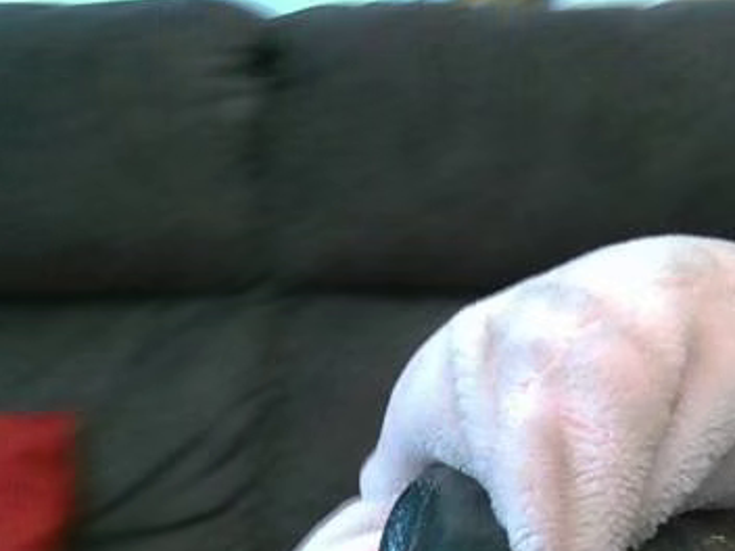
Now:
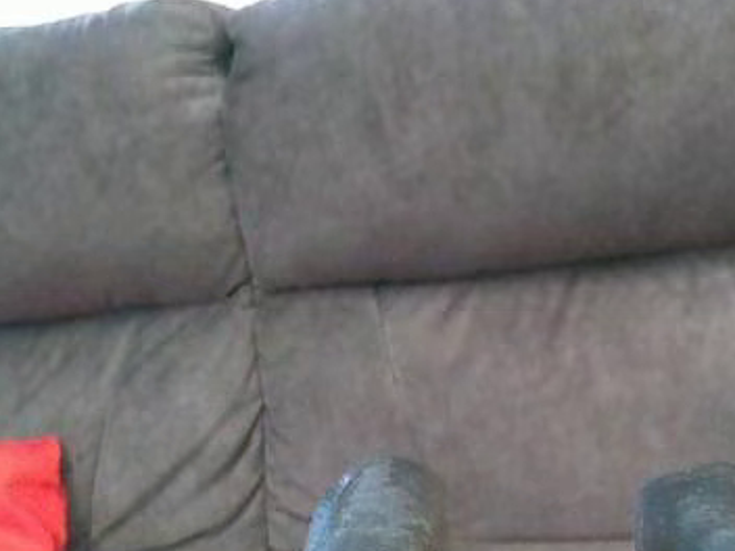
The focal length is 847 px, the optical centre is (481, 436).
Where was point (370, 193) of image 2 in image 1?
[399, 208]
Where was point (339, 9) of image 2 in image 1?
[385, 33]
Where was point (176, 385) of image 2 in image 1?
[186, 371]
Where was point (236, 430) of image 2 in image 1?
[244, 418]
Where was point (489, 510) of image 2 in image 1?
hidden
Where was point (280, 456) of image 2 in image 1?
[285, 446]
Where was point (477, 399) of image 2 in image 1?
hidden
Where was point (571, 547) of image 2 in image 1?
hidden
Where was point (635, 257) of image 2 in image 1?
hidden
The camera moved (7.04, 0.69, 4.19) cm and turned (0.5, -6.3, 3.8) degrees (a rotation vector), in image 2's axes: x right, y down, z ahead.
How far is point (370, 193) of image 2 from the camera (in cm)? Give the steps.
Same point in image 1: (399, 208)
Lens distortion: small
Corrected for the turn = (399, 208) rotated by (-0.5, 6.3, -3.8) degrees = (478, 220)
Parallax in x = 478 - 370 = 108 px
Pixels from centre = 478 - 481 = -3 px
Depth = (focal length × move right - pixels from centre × move ahead) / parallax = (847 × 7.04 - (-3) × 4.19) / 108 = (5962.88 - (-12.57)) / 108 = 5975.45 / 108 = 55.3 cm
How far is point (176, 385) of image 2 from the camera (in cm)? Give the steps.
Same point in image 1: (186, 371)
Lens distortion: small
Corrected for the turn = (186, 371) rotated by (-0.5, 6.3, -3.8) degrees = (284, 396)
Parallax in x = 284 - 176 = 108 px
Pixels from centre = 284 - 481 = -197 px
Depth = (focal length × move right - pixels from centre × move ahead) / parallax = (847 × 7.04 - (-197) × 4.19) / 108 = (5962.88 - (-825.43)) / 108 = 6788.31 / 108 = 62.9 cm
